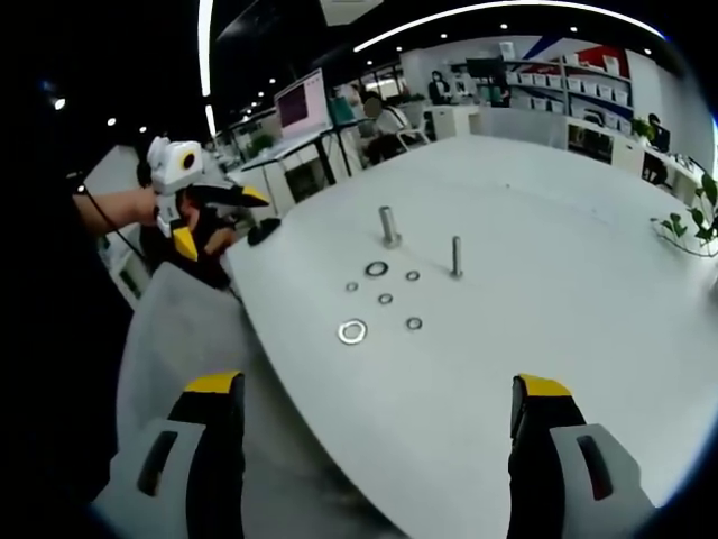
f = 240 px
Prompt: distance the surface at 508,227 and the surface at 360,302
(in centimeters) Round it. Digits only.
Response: 28

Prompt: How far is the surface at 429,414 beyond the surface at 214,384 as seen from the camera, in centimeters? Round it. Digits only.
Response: 10

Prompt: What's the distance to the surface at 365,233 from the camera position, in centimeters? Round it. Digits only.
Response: 44

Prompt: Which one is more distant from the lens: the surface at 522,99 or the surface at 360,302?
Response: surface at 522,99

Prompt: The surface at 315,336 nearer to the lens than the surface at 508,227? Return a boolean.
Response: True

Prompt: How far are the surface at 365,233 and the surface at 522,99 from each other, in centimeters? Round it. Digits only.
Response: 406

